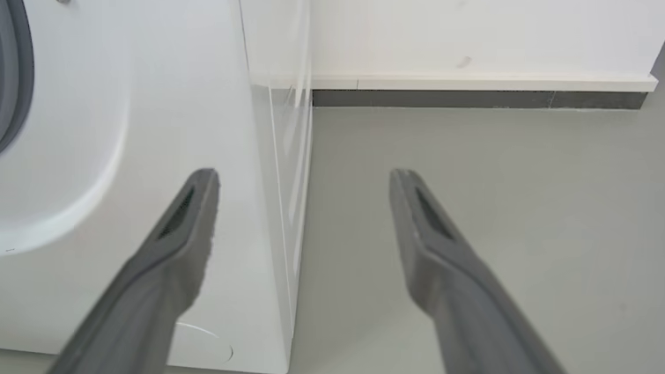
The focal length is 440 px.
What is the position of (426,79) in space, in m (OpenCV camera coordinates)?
(0.188, -0.218, 0.875)

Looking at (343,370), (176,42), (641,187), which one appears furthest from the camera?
(641,187)

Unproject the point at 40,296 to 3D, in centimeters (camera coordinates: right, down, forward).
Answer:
(-28.7, 10.8, 40.6)

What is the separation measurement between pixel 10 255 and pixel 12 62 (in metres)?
0.196

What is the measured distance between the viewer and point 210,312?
1.357 feet

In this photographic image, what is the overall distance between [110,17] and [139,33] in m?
0.022

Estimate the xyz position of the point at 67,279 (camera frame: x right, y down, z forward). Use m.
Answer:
(-0.244, 0.086, 0.382)

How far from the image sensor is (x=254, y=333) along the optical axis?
0.439m

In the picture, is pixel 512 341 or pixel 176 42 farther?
pixel 176 42

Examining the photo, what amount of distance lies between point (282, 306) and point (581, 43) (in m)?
0.758

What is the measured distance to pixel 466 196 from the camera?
2.458 ft

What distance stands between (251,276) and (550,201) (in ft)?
1.863

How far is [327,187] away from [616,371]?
467 mm

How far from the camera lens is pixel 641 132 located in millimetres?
865

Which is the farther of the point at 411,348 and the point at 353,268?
the point at 353,268

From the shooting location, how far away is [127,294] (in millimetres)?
73

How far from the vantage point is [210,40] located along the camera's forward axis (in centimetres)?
21.7

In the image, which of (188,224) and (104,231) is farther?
(104,231)

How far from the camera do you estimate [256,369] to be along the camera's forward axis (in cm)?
50.1

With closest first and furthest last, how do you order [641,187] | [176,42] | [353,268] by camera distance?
[176,42], [353,268], [641,187]

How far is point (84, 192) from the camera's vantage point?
0.323 meters

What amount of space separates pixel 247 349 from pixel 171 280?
16.59 inches

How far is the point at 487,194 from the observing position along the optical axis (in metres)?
0.752
